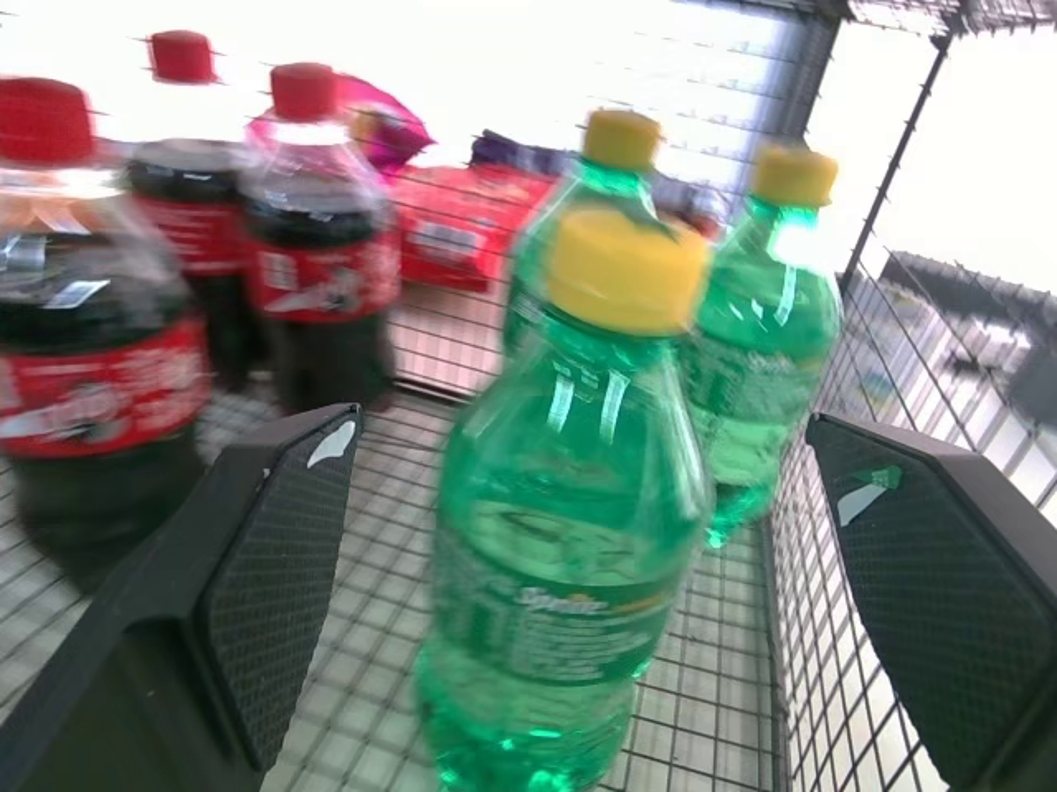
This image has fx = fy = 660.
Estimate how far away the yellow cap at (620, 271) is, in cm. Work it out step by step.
True span ≈ 2.8 cm
Opposite edges: (550, 258), (700, 287)
Span in pixels = √((700 - 550)² + (287 - 258)²) = 153 px
Depth = focal length × true span / span in pixels = 660 × 2.8 / 153 = 12.1 cm
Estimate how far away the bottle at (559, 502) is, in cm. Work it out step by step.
True span ≈ 5.6 cm
Opposite edges: (440, 487), (705, 522)
Span in pixels = √((705 - 440)² + (522 - 487)²) = 267 px
Depth = focal length × true span / span in pixels = 660 × 5.6 / 267 = 13.8 cm
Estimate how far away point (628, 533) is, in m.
0.128
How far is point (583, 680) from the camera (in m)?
0.145
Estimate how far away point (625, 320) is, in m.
0.117
